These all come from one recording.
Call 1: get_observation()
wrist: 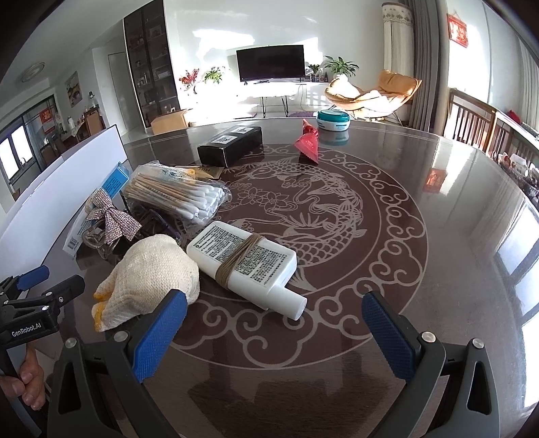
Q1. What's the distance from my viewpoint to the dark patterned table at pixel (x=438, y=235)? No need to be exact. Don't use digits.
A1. Seventeen centimetres.

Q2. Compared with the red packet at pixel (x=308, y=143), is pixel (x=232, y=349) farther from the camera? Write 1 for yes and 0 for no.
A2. 0

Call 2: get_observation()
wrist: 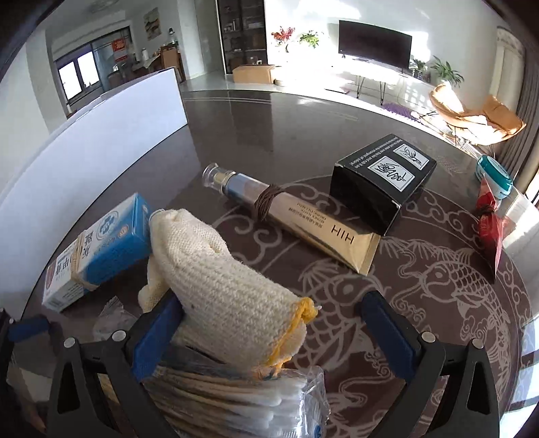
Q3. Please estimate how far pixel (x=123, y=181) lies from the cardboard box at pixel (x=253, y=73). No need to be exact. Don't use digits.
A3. Two hundred seventy-three centimetres.

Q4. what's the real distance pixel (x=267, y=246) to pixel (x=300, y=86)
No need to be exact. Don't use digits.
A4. Two hundred fifty-eight centimetres.

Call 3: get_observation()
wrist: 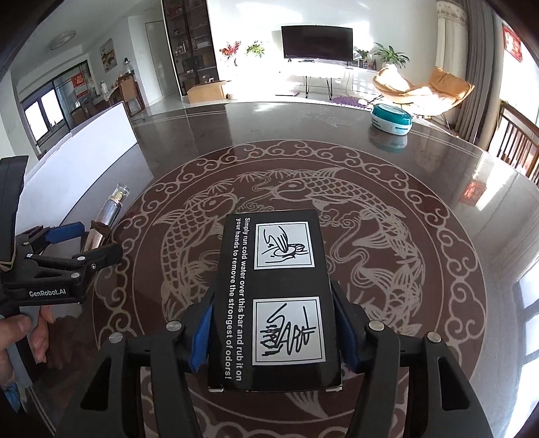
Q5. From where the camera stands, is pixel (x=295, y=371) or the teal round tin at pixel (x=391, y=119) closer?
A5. Pixel (x=295, y=371).

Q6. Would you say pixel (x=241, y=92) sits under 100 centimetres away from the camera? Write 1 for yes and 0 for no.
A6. 0

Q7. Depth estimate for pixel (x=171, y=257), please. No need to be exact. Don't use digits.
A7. Sixteen centimetres.

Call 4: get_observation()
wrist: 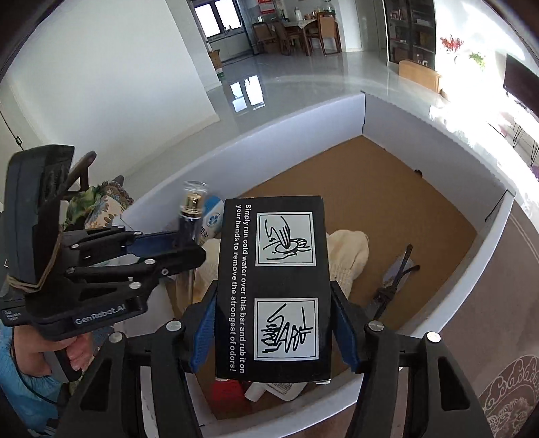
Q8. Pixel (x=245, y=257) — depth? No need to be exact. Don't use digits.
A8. Eleven centimetres.

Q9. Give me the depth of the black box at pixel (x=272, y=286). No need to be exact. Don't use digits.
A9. Eleven centimetres.

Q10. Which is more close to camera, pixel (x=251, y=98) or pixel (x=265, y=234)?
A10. Pixel (x=265, y=234).

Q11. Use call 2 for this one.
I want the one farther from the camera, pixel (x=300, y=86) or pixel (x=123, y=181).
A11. Pixel (x=300, y=86).

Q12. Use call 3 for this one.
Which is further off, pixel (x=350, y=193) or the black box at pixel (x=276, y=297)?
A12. Pixel (x=350, y=193).

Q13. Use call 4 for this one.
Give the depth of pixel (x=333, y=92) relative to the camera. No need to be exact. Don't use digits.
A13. One hundred eighty-two centimetres.

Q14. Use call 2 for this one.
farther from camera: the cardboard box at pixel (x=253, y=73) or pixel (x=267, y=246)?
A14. The cardboard box at pixel (x=253, y=73).

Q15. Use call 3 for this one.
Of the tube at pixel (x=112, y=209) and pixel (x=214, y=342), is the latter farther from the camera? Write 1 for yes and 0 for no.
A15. 0

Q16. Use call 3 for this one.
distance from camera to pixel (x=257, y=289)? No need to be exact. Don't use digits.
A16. Ten centimetres.

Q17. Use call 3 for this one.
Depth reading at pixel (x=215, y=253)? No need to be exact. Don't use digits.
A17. Sixteen centimetres.

